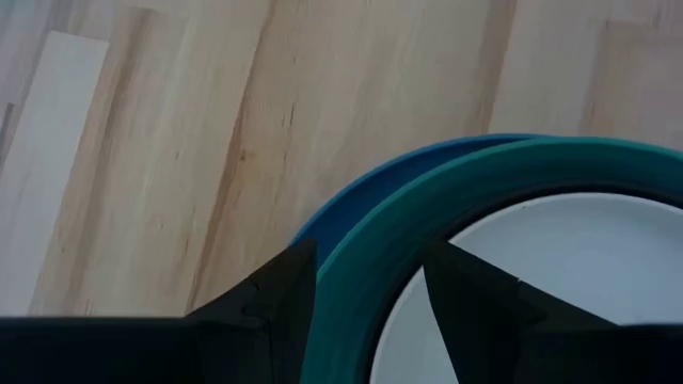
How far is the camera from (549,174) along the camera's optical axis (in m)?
0.151

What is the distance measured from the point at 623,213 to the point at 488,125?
2.96 inches

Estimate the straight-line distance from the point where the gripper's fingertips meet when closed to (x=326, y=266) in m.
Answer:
0.044

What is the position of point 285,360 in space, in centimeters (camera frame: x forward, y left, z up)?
(7.0, 1.2, -3.4)

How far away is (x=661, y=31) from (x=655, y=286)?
138 mm

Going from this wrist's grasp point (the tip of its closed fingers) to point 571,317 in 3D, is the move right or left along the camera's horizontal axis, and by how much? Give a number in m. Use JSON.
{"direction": "right", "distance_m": 0.029}

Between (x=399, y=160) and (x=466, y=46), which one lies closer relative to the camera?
(x=399, y=160)

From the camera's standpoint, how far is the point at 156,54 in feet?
0.682

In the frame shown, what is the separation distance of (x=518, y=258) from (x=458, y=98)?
0.299ft

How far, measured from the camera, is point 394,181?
0.172 m

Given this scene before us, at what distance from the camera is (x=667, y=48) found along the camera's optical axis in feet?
0.608

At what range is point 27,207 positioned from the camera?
207 millimetres

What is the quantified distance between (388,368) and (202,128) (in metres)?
0.162

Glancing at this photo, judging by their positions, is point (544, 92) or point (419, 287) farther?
point (544, 92)

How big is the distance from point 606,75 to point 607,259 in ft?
0.335

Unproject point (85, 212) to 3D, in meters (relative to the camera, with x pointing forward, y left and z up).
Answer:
(0.204, 0.154, -0.010)

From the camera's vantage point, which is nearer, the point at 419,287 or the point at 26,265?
the point at 419,287

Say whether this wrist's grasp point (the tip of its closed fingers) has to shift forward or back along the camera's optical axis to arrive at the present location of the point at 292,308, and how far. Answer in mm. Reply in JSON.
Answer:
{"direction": "back", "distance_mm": 35}

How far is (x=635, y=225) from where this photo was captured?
14.8 centimetres

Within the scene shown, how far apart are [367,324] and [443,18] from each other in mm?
170

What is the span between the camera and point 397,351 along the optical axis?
149 mm

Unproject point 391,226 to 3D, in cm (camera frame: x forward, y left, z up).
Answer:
(15.1, -2.0, -1.4)

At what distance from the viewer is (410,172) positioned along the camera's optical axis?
17.2 cm

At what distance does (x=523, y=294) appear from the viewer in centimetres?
6.8

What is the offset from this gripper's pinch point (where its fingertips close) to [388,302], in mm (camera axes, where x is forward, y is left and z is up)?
(44, -10, -28)
